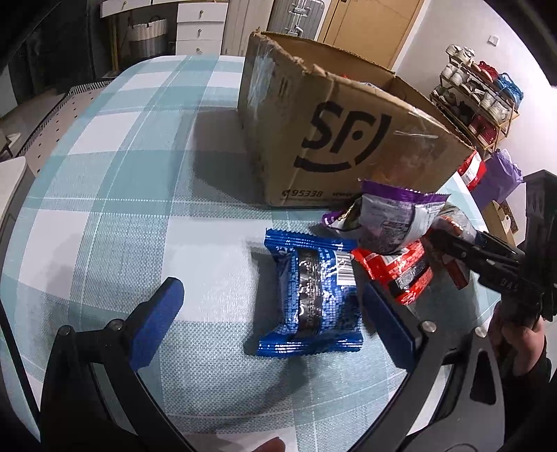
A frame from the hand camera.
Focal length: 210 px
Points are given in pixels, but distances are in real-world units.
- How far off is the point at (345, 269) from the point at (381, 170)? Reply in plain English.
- I get 9.4 cm.
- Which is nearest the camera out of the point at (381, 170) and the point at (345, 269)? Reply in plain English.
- I'd say the point at (345, 269).
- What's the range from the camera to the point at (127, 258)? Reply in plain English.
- The depth is 14.5 cm.
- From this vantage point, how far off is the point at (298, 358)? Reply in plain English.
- The camera is 13.5 cm from the point at (298, 358).
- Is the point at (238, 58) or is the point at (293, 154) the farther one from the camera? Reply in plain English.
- The point at (238, 58) is the farther one.
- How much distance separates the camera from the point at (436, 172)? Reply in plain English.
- It's about 18.6 cm away.
